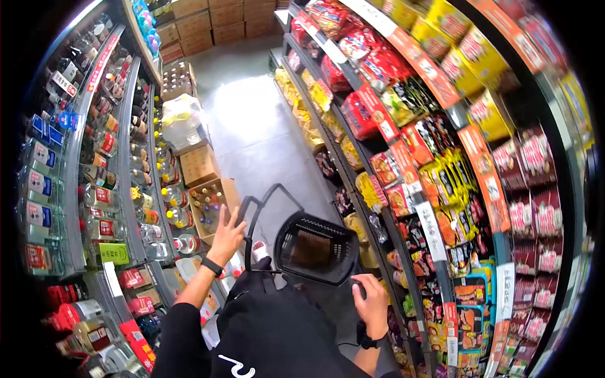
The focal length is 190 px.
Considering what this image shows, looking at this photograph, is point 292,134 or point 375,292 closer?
point 375,292

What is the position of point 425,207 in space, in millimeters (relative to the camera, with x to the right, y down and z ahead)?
(454, 55, 616)

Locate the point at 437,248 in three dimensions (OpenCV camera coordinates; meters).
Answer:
(0.524, 0.220, 0.601)

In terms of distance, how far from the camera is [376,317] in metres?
0.36

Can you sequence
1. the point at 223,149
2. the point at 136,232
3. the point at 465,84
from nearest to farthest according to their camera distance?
the point at 465,84 → the point at 136,232 → the point at 223,149

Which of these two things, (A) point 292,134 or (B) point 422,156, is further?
(A) point 292,134

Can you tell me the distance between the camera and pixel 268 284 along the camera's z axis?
0.58 meters

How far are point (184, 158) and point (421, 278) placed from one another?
1.61 meters

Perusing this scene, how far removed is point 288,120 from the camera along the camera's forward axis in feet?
5.13

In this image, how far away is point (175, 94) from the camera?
1.02 m

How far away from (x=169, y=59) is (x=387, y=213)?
2.86 metres

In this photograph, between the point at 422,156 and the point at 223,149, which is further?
the point at 223,149

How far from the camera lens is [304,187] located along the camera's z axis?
155.8 cm

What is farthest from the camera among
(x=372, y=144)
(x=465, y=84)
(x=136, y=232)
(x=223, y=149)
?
(x=223, y=149)

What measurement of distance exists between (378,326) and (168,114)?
4.426 feet

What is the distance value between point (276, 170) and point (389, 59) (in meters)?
1.17

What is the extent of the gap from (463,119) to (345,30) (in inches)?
26.27

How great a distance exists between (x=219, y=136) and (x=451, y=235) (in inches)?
67.91

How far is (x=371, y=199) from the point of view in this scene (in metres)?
0.92

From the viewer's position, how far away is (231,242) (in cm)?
50.4

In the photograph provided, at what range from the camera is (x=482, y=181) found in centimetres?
35.1

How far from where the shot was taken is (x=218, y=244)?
47.8cm

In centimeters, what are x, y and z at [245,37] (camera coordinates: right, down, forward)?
(-75.4, -202.9, 185.3)
